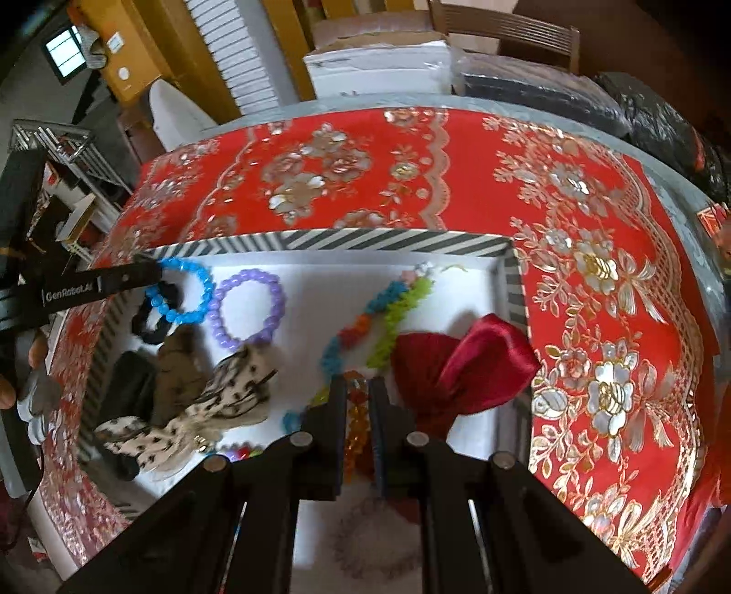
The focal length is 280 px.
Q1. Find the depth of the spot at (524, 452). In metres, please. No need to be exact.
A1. 0.10 metres

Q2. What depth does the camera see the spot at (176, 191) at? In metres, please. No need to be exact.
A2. 0.33 metres

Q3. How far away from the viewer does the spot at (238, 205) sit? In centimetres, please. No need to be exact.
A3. 27 centimetres

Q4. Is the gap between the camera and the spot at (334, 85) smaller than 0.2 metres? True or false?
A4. false

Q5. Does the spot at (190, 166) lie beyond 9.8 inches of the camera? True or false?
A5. true

